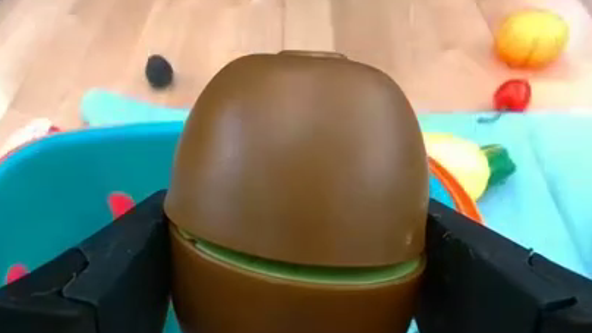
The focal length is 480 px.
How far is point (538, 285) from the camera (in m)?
0.063
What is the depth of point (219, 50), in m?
0.444
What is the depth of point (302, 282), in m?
0.074
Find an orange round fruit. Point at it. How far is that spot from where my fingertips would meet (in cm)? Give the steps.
Where the fingertips would meet: pixel (290, 214), depth ≈ 11.0 cm
Orange round fruit: pixel (532, 31), depth ≈ 37.0 cm
Ahead = object depth - fingertip depth = 37.0 - 11.0 = 26.0 cm
Right of the fingertips ≈ 21.5 cm
Down from the fingertips ≈ -9.8 cm
Distance = √(ahead² + right² + down²) = √(26.0² + 21.5² + (-9.8)²) = 35.1 cm
